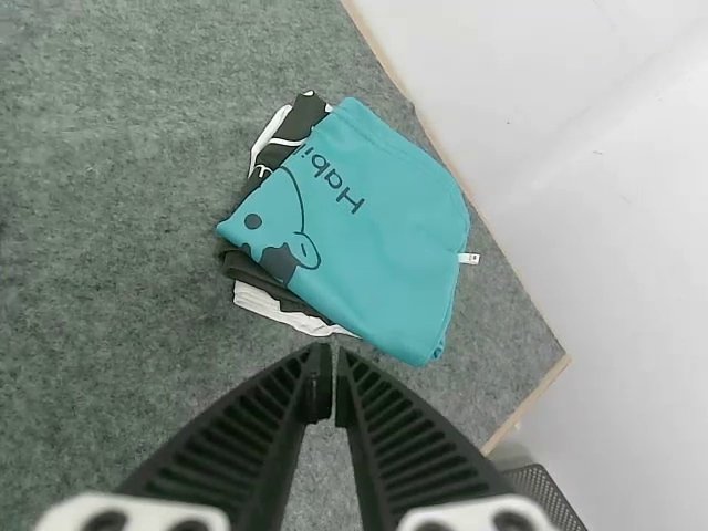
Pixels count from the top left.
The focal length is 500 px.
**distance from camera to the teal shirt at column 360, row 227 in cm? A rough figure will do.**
approximately 32 centimeters

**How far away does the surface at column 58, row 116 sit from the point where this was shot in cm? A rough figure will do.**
approximately 30 centimeters

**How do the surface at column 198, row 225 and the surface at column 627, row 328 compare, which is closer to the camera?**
the surface at column 198, row 225

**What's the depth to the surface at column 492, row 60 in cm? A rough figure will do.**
approximately 47 centimeters

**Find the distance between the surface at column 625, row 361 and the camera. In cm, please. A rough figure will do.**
approximately 50 centimeters

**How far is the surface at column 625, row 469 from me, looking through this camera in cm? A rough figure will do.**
approximately 56 centimeters

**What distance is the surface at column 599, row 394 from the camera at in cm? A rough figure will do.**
approximately 54 centimeters

